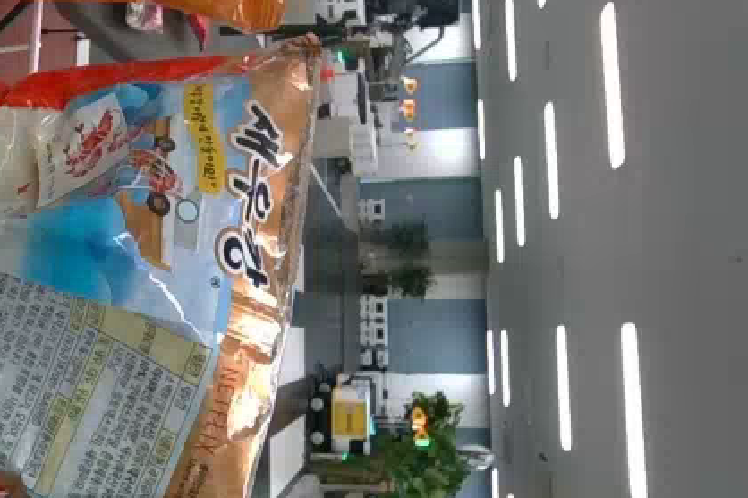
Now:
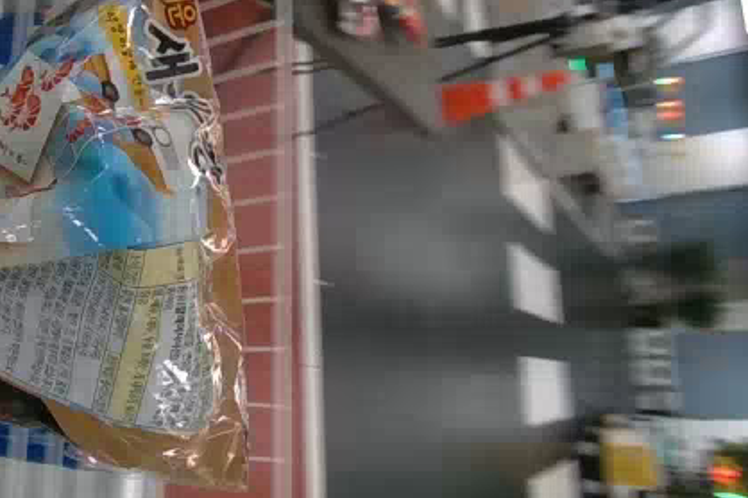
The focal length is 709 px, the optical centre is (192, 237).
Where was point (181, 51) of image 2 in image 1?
moved
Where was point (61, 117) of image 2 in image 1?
moved
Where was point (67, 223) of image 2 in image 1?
moved
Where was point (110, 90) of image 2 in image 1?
moved
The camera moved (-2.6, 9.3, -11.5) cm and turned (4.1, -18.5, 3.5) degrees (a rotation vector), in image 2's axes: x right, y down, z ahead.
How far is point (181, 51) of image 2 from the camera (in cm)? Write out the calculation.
Match in image 1: it moved, so can't triangulate
Depth by eye ≈ 19.8 cm
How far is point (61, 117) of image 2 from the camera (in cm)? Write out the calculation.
Match in image 1: it moved, so can't triangulate
Depth by eye ≈ 17.8 cm
